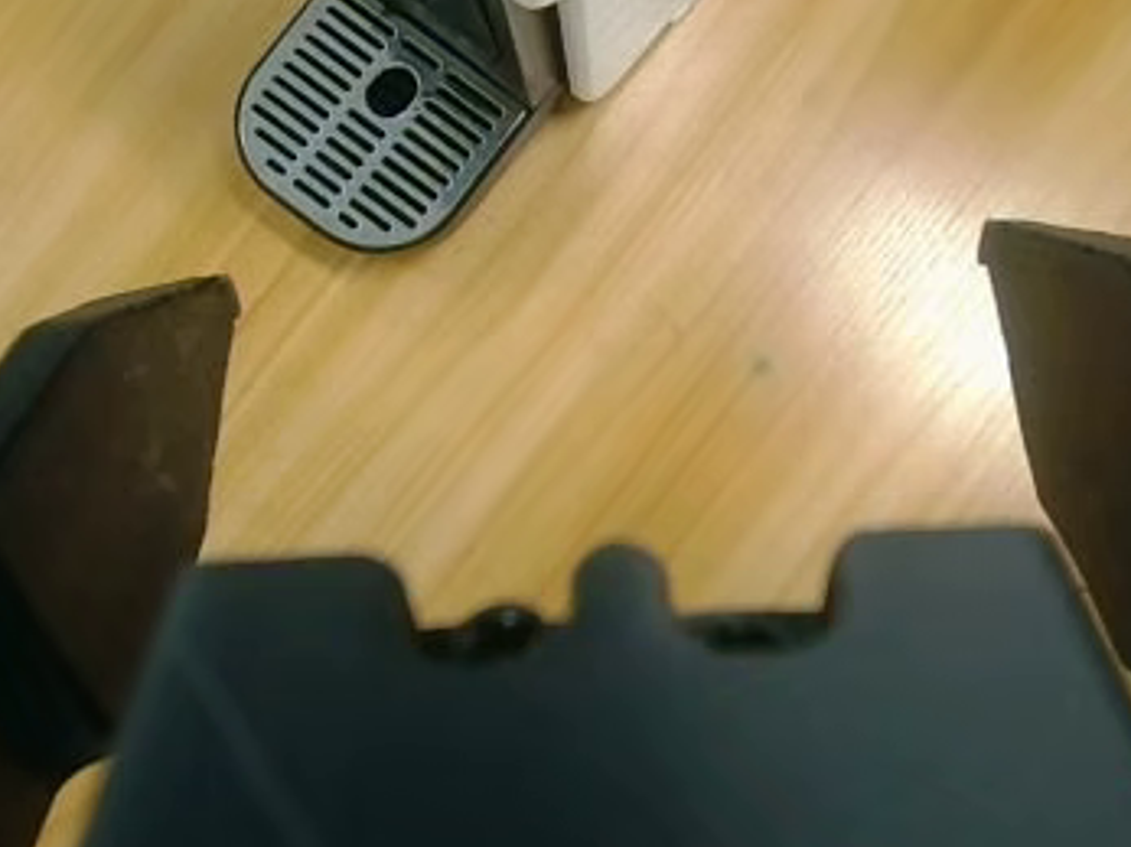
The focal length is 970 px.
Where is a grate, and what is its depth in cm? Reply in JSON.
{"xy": [373, 135], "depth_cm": 32.6}
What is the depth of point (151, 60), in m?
0.354
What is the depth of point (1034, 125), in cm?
35.1
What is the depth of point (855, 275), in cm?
34.6
